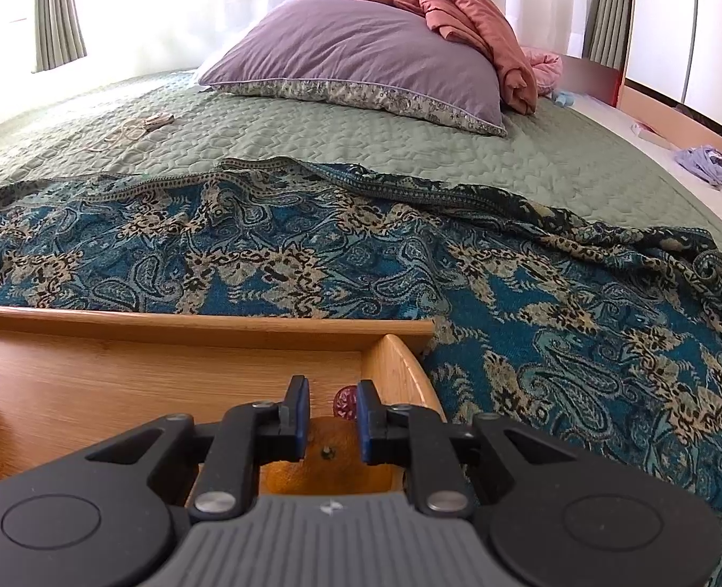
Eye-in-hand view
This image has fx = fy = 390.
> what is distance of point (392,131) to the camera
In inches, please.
24.1 in
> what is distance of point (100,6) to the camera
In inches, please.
39.2 in
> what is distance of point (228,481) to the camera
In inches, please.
2.4 in
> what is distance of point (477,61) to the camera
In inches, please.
27.0 in
